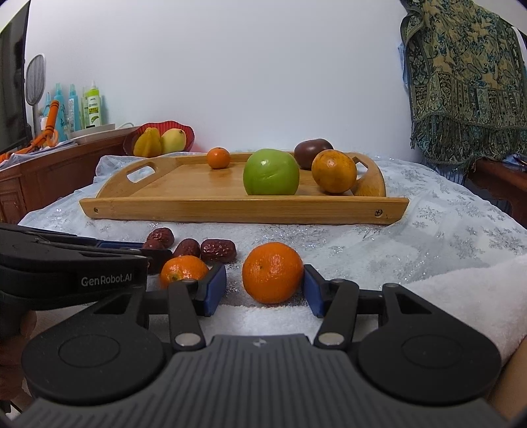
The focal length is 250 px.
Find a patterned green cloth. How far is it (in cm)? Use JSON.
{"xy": [443, 63], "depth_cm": 46.9}
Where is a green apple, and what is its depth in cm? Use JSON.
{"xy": [271, 171], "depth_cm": 23.0}
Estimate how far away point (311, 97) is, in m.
0.702
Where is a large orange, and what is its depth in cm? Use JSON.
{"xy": [273, 268], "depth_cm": 14.1}
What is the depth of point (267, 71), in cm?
68.8
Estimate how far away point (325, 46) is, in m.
0.629
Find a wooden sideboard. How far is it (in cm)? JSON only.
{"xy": [53, 183], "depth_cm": 41.1}
